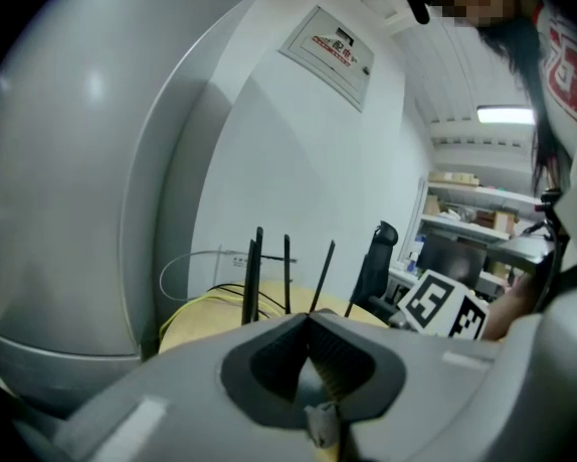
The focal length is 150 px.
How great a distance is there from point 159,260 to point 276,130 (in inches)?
27.29

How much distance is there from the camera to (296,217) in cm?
57.5

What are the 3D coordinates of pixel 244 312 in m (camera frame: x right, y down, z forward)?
(-0.053, 0.096, 0.163)

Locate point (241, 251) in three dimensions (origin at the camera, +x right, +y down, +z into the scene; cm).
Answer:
(-16.3, 6.9, 51.4)

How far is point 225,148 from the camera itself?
1.386ft

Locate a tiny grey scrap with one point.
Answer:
(322, 423)

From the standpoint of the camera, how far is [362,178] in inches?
26.56

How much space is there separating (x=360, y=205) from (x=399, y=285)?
135.6 centimetres

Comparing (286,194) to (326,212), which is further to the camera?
(326,212)

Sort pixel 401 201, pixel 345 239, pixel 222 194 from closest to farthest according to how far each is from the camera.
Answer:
pixel 222 194 < pixel 345 239 < pixel 401 201

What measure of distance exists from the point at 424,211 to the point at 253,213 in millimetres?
1935

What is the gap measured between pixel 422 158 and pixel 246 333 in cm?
235.8

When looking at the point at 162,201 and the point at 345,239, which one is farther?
the point at 345,239

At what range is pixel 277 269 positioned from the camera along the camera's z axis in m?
0.568

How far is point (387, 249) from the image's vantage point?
1.072 m

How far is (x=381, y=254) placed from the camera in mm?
1040

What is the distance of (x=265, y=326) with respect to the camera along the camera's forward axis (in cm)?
8.3

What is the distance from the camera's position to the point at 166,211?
524mm
